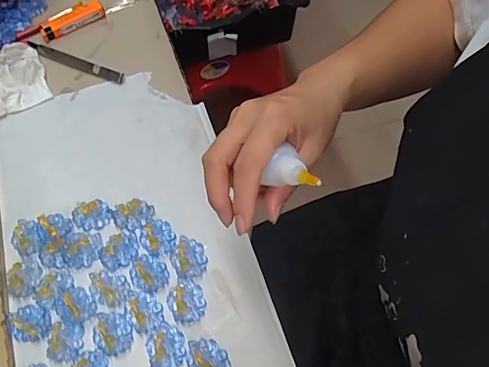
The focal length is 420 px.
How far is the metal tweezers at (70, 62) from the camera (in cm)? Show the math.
Edge pixels: (29, 45), (124, 81)
Real span across the line of sight ≈ 11.7 cm
Span in the image = √((124 − 29)² + (81 − 45)²) = 102 px
Distance from the camera = focal length × real span ÷ span in the image = 420 × 11.7 ÷ 102 = 48.2 cm
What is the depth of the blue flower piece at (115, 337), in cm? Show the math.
Edge pixels: (113, 311), (113, 356)
Real span across the line of sight ≈ 3.7 cm
Span in the image = 356 − 311 = 45 px
Distance from the camera = focal length × real span ÷ span in the image = 420 × 3.7 ÷ 45 = 34.5 cm
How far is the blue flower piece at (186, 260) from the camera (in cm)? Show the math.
Edge pixels: (185, 236), (185, 279)
Real span across the line of sight ≈ 3.8 cm
Span in the image = 279 − 236 = 43 px
Distance from the camera = focal length × real span ÷ span in the image = 420 × 3.8 ÷ 43 = 37.1 cm
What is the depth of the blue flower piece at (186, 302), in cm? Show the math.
Edge pixels: (186, 281), (187, 324)
Real span across the line of sight ≈ 3.6 cm
Span in the image = √((187 − 186)² + (324 − 281)²) = 43 px
Distance from the camera = focal length × real span ÷ span in the image = 420 × 3.6 ÷ 43 = 35.2 cm
